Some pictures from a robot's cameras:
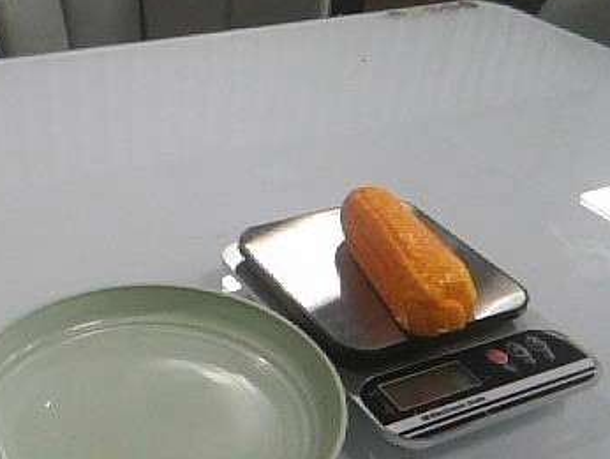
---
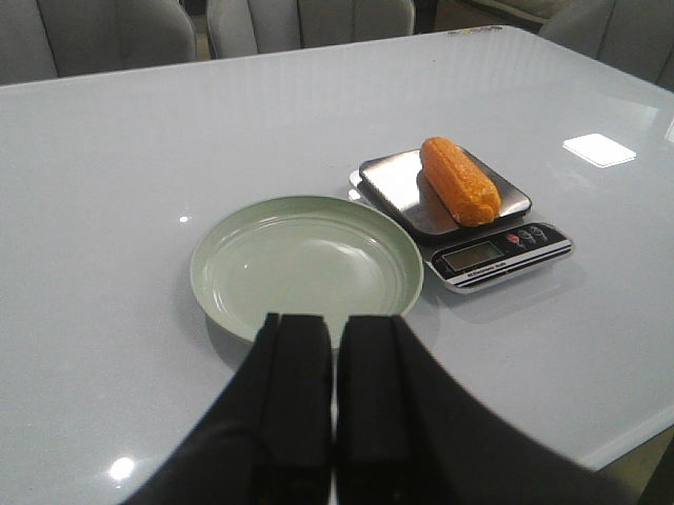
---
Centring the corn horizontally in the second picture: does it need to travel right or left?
left
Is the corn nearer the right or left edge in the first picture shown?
right
